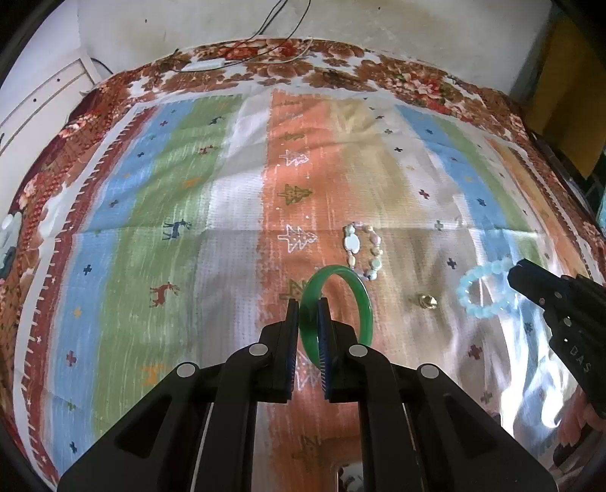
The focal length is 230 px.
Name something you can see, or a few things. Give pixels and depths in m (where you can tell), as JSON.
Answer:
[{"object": "smooth green glassy bangle", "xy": [359, 303]}, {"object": "small gold-coloured ornament", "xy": [427, 301], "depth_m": 0.225}]

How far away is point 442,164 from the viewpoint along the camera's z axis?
1.187 feet

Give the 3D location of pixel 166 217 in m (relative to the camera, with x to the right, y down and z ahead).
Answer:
(-0.172, -0.039, 0.246)

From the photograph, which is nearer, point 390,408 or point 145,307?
point 390,408

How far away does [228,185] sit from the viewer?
0.281 m

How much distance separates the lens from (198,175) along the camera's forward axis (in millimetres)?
288

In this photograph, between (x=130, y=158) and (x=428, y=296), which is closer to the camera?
(x=428, y=296)

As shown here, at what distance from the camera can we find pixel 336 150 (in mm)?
346

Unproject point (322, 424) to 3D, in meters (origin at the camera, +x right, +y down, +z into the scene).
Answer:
(0.013, 0.147, 0.156)

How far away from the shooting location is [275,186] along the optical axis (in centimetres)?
28.9

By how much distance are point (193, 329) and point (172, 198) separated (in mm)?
175

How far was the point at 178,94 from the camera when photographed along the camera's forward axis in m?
0.439

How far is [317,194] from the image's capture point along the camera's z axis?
0.290 metres

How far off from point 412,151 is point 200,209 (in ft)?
1.199

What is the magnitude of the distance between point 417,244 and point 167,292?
284 mm

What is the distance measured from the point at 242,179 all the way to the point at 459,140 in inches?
21.22

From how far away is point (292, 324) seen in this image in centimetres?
9.7

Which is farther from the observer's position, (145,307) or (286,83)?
(286,83)
